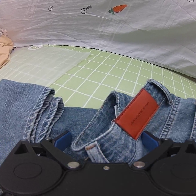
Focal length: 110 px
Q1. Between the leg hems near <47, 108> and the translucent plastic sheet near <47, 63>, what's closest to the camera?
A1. the leg hems

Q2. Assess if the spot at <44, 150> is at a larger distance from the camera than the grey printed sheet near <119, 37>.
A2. no

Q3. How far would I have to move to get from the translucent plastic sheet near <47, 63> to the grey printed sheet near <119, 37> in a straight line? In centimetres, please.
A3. 27.5 cm

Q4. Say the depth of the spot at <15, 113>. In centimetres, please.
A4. 15.8 cm

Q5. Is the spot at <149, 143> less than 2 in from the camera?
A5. no

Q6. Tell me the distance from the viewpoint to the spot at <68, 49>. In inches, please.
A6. 16.2 in

